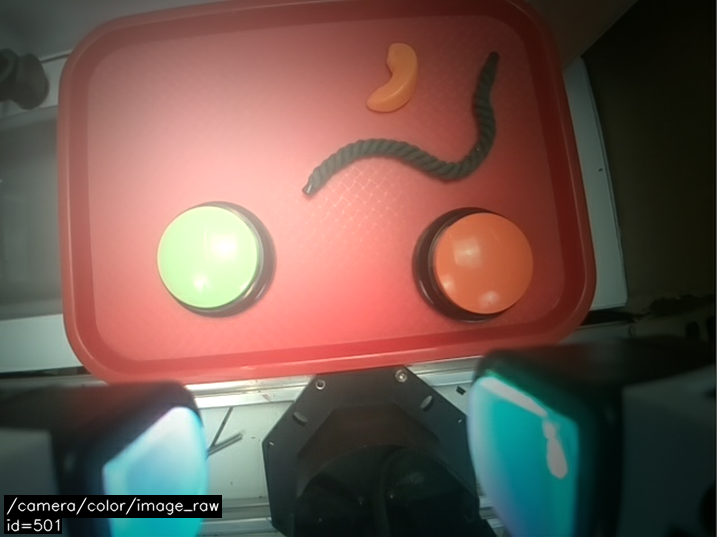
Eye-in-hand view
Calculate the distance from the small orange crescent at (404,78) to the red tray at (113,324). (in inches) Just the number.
12.4
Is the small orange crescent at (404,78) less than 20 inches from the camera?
yes
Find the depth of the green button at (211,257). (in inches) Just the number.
10.6
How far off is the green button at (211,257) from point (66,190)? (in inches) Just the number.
5.9
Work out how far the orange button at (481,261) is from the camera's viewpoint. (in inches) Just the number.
10.3
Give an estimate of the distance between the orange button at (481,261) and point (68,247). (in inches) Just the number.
12.8
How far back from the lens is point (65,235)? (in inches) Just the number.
11.5
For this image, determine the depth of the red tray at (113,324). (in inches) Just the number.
11.8
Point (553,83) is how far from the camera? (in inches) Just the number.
11.8
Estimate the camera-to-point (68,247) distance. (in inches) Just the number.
11.5
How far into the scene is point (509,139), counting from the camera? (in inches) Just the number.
12.2
